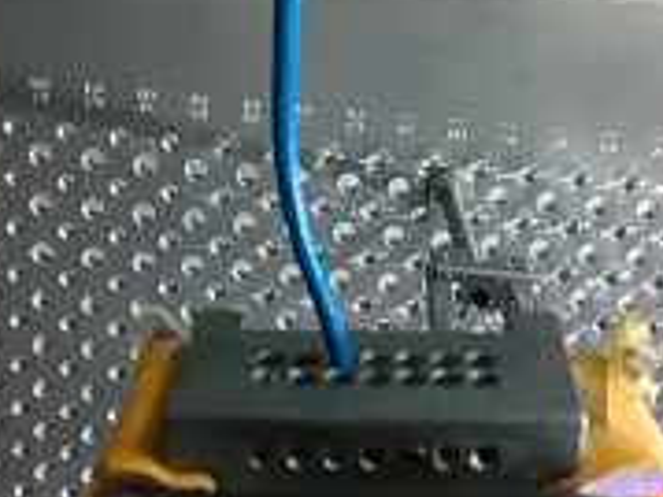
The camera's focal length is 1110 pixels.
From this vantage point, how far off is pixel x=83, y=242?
44.9 centimeters.
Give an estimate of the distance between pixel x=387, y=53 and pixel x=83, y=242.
14.2 centimeters.
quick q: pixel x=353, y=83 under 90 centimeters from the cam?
Yes.
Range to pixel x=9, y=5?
42.4 centimeters.
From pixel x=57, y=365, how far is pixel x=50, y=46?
13.0 centimeters.
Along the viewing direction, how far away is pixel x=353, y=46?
42.5 centimeters.
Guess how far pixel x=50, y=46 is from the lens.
42.7 centimeters.
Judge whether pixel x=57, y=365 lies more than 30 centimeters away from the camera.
Yes.
